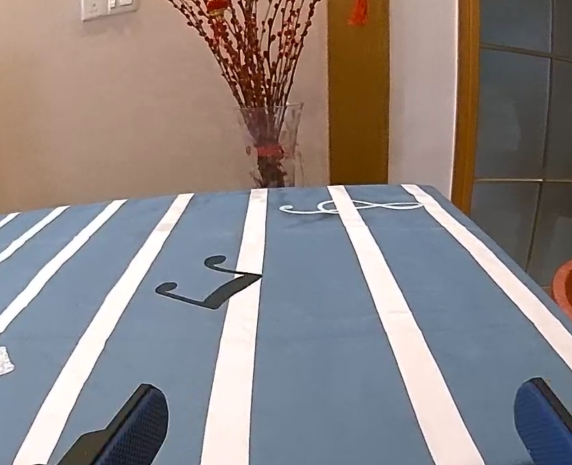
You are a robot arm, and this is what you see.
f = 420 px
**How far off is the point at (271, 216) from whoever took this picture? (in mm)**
591

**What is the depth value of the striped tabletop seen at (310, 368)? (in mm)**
282

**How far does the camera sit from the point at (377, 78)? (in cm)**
102.0

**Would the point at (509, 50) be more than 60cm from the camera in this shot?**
Yes

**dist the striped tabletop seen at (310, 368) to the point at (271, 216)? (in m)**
0.333

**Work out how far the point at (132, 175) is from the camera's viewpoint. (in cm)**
112.9

